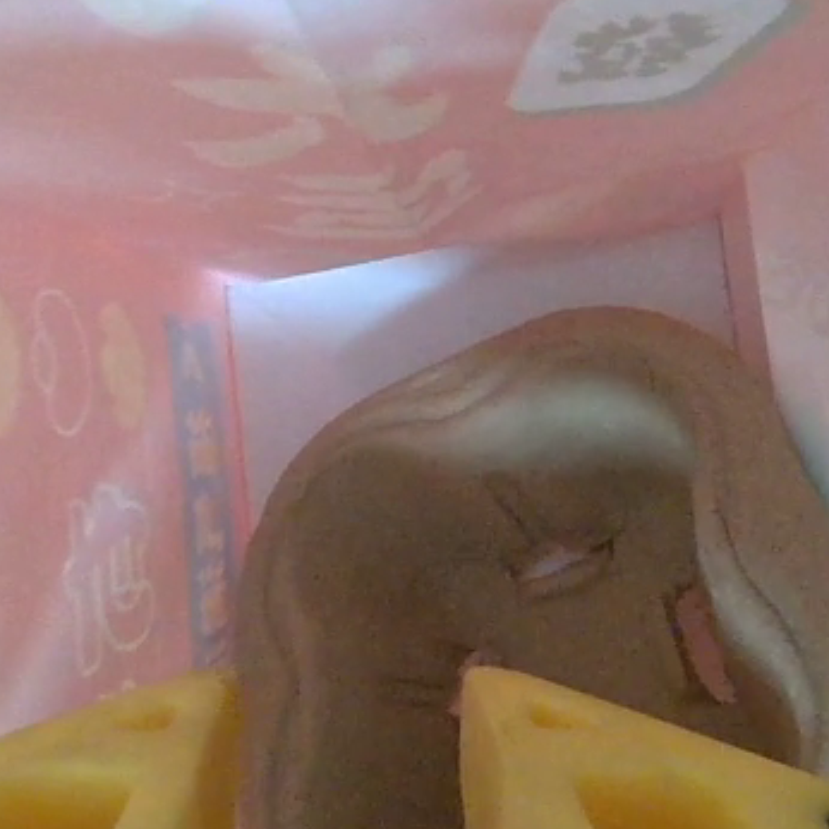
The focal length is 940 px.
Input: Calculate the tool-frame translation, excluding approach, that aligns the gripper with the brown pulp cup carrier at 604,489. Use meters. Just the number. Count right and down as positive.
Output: 0.047, 0.026
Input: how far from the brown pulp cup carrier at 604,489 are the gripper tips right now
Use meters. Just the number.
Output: 0.096
